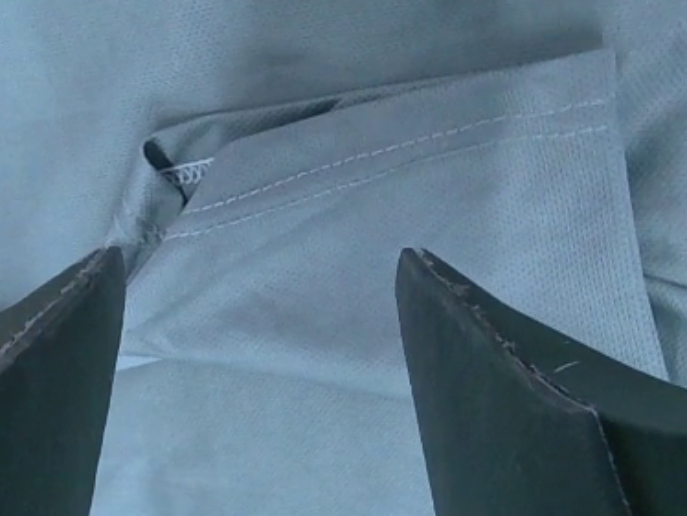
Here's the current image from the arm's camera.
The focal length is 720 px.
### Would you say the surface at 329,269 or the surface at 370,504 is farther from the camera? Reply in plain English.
The surface at 370,504 sits farther back.

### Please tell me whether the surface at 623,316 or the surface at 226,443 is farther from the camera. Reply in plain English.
The surface at 226,443 sits farther back.

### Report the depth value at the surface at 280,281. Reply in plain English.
Looks like 20.9 cm.

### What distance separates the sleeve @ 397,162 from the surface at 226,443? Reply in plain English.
The distance is about 12.0 cm.

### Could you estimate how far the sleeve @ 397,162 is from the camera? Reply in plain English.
Close to 18.8 cm.

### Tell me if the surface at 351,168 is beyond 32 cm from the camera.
no

